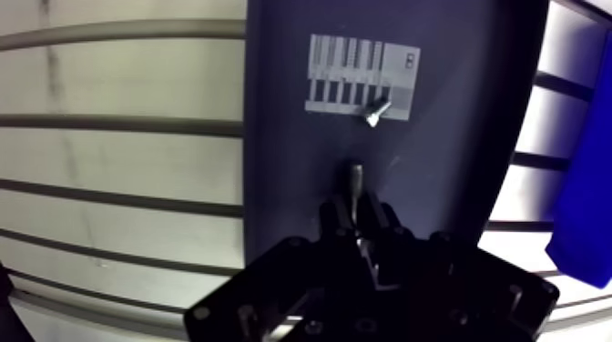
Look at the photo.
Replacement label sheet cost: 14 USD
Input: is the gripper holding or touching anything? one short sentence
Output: There's a slim silvery piece at the gripper's tips, but I can't tell if it's being held or is part of the gripper.
Input: Let me know the depth of pixel (124, 85). Don't use digits.
Output: One hundred fifty-nine millimetres
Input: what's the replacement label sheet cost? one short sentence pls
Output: The replacement label sheet costs 14 USD.
Input: Distance of pixel (523, 195) from the lens? Don't use digits.
Output: One hundred ninety millimetres
Input: How far is the spot at (373, 114) from where the picture was taken? Don't use digits.
Output: One hundred fifty-five millimetres
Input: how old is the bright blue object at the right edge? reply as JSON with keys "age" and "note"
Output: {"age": null, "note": "can't tell the age from a photo"}
Input: Judge whether the tray at (291, 136) lies more than 100 millimetres away from the camera.
Output: Yes
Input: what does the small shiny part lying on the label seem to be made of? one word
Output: Metal
